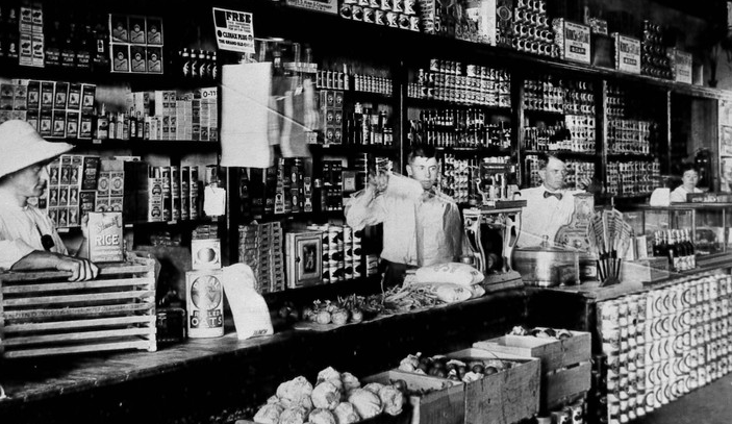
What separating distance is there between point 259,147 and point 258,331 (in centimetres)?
143

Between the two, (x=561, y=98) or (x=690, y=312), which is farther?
(x=561, y=98)

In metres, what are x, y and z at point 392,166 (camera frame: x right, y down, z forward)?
(0.19, -0.33, 5.78)

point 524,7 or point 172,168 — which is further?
point 524,7

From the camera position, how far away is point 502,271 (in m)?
4.37

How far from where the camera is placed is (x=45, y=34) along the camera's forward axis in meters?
3.95

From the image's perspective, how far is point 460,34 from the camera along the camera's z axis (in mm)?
6251

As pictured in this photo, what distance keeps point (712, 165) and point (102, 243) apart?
25.1 feet

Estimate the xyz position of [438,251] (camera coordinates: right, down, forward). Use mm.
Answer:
(435, 236, 4819)

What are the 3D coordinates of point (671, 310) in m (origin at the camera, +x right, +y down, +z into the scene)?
(1.89, 0.61, 4.99)

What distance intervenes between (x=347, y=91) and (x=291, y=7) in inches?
39.4

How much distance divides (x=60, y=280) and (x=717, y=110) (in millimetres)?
8273

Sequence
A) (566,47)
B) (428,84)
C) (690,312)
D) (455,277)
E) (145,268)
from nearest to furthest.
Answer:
(145,268) < (455,277) < (690,312) < (428,84) < (566,47)

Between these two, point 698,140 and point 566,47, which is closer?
point 566,47

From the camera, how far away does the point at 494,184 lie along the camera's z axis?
6.81 meters

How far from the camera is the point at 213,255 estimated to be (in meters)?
2.99

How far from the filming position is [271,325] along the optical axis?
3023 mm

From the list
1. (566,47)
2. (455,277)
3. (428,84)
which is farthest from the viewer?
(566,47)

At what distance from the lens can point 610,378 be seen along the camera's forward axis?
445cm

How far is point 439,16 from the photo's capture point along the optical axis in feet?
19.8

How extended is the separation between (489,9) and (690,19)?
399 centimetres

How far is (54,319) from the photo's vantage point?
8.11 feet

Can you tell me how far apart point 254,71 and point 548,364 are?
2.09m
